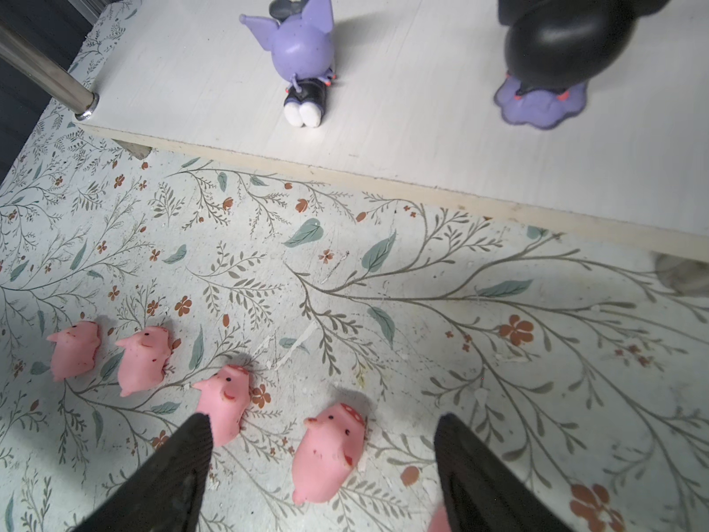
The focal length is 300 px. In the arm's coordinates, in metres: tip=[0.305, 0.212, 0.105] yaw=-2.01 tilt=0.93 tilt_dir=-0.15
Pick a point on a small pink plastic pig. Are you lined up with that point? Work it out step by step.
Small pink plastic pig: pixel (328, 453)
Spot straight below the gripper: (377, 415)
Error right in the picture ≈ -0.021 m
Error up in the picture ≈ -0.016 m
Picture right, in the arm's axes = (cos(yaw), sin(yaw)) = (cos(-2.01), sin(-2.01)) = (-0.425, -0.905)
Picture up, in the arm's axes = (-sin(yaw), cos(yaw)) = (0.905, -0.425)
Move = error right × picture right + error up × picture up = -0.021 × (-0.425, -0.905) + (-0.016) × (0.905, -0.425) = (-0.006, 0.026) m
New position = tip + move = (0.305, 0.212) + (-0.006, 0.026) = (0.299, 0.238) m
Distance to move = √((-0.006)² + 0.026²) = 0.027 m
Lined up (within 0.02 m)? 0.027 ≥ 0.02, so no
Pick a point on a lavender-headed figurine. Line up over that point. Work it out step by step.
Lavender-headed figurine: pixel (293, 36)
Spot straight below the gripper: (377, 415)
Error right in the picture ≈ -0.010 m
Error up in the picture ≈ 0.170 m
Picture right, in the arm's axes = (cos(yaw), sin(yaw)) = (cos(-2.01), sin(-2.01)) = (-0.425, -0.905)
Picture up, in the arm's axes = (-sin(yaw), cos(yaw)) = (0.905, -0.425)
Move = error right × picture right + error up × picture up = -0.010 × (-0.425, -0.905) + 0.170 × (0.905, -0.425) = (0.158, -0.063) m
New position = tip + move = (0.305, 0.212) + (0.158, -0.063) = (0.463, 0.149) m
Distance to move = √(0.158² + (-0.063)²) = 0.170 m
Lined up to begin with (within 0.02 m)? 0.170 ≥ 0.02, so no
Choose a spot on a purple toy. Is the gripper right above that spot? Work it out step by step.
Purple toy: pixel (538, 107)
Spot straight below the gripper: (377, 415)
Error right in the picture ≈ 0.091 m
Error up in the picture ≈ 0.111 m
Picture right, in the arm's axes = (cos(yaw), sin(yaw)) = (cos(-2.01), sin(-2.01)) = (-0.425, -0.905)
Picture up, in the arm's axes = (-sin(yaw), cos(yaw)) = (0.905, -0.425)
Move = error right × picture right + error up × picture up = 0.091 × (-0.425, -0.905) + 0.111 × (0.905, -0.425) = (0.062, -0.130) m
New position = tip + move = (0.305, 0.212) + (0.062, -0.130) = (0.367, 0.082) m
Distance to move = √(0.062² + (-0.130)²) = 0.144 m
Lined up (within 0.02 m)? 0.144 ≥ 0.02, so no
